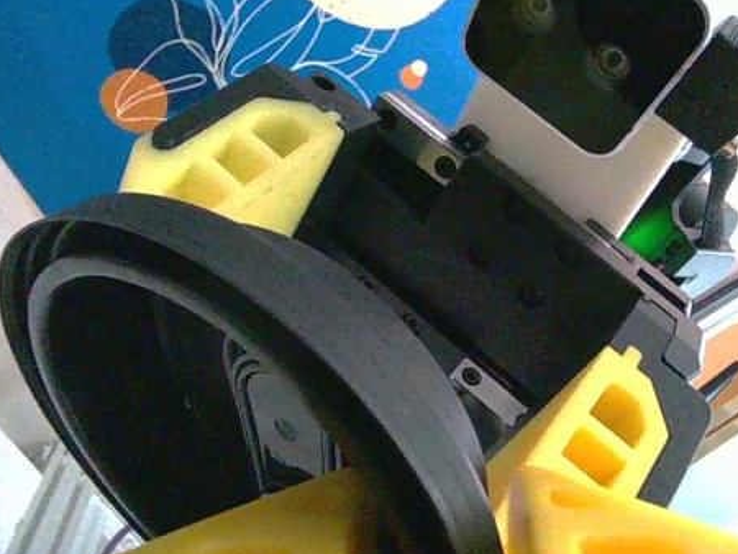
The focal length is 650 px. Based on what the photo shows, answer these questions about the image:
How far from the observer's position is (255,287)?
0.064 meters

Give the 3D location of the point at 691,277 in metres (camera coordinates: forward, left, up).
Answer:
(0.253, -0.132, 0.000)

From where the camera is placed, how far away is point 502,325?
0.161 metres

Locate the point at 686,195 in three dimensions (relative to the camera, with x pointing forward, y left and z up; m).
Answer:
(0.241, -0.124, 0.032)

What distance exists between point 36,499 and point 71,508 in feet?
0.153

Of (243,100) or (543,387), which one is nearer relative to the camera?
(243,100)

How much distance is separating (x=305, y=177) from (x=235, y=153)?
16 millimetres

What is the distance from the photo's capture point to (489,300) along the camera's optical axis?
16.1 cm

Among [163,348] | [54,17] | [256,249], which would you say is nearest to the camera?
[256,249]

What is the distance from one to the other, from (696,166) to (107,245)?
8.85 inches

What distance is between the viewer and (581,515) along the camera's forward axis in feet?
0.240

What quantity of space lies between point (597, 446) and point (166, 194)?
0.092 m

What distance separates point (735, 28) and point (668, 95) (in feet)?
0.057

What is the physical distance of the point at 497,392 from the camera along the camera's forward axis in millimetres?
169

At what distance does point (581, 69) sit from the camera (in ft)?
0.401

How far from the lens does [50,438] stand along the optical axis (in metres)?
0.726

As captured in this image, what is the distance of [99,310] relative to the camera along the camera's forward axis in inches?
3.91

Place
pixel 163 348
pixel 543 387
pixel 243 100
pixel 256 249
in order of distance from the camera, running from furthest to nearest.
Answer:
1. pixel 543 387
2. pixel 243 100
3. pixel 163 348
4. pixel 256 249

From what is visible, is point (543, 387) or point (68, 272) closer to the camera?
point (68, 272)

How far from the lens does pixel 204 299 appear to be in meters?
0.068

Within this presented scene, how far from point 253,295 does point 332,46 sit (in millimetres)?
652

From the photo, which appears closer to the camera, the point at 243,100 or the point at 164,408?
the point at 164,408

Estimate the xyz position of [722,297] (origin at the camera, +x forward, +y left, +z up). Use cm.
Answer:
(76.8, -44.2, -2.6)
